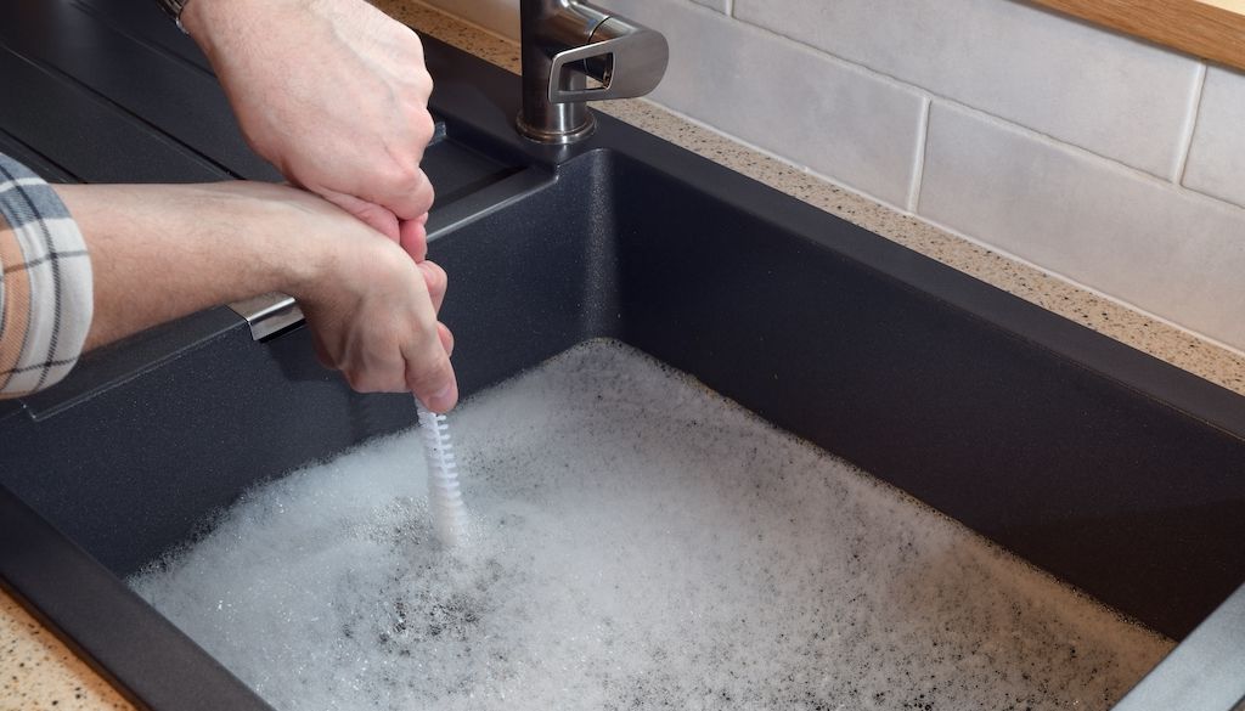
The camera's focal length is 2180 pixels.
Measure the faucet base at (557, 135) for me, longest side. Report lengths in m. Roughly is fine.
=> 0.05 m
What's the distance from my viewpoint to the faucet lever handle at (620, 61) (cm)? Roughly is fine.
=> 142 cm
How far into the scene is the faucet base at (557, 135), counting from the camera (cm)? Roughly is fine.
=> 151 cm
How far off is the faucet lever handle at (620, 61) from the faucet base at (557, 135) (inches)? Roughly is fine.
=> 4 in
